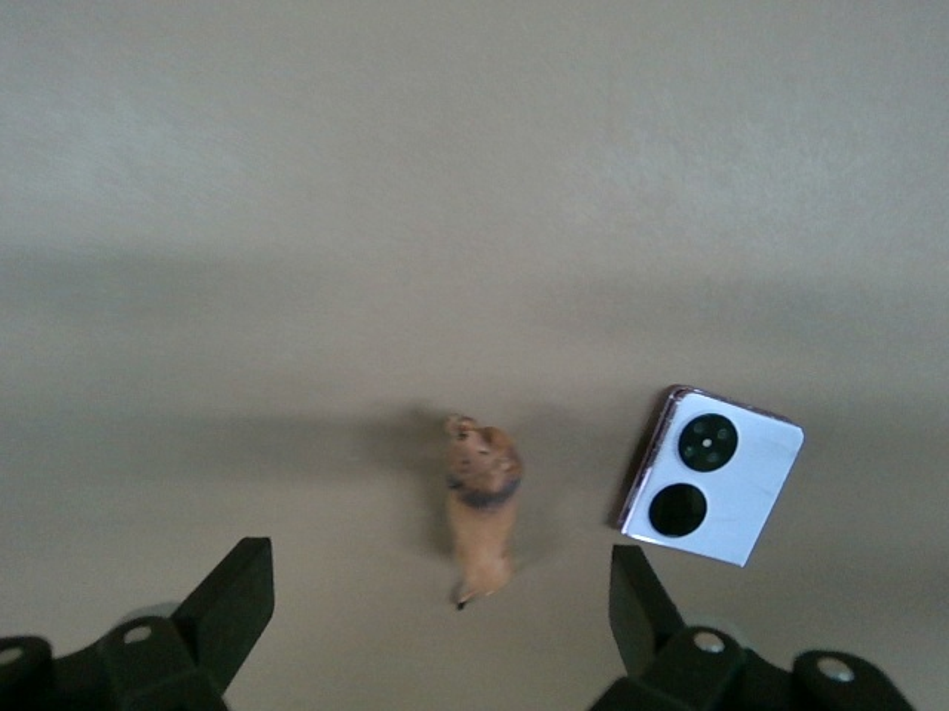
> Reading across the image the way English is read, which one comes earlier, the lavender phone or the lion statue?
the lion statue
> If the lavender phone drifted to the right in the image, would it gain clearance from the lion statue?
yes
